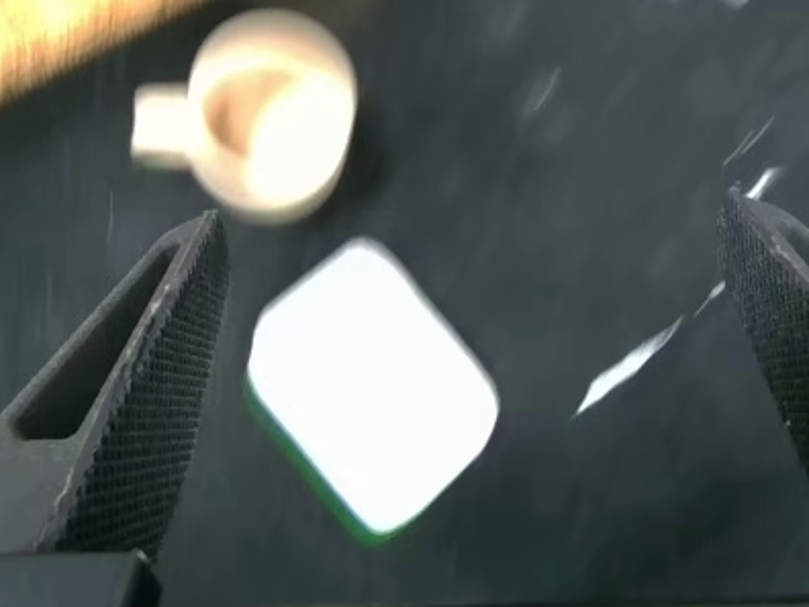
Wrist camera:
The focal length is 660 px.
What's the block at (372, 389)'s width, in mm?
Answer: approximately 91 millimeters
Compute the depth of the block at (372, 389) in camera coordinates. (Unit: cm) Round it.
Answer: approximately 24 centimeters
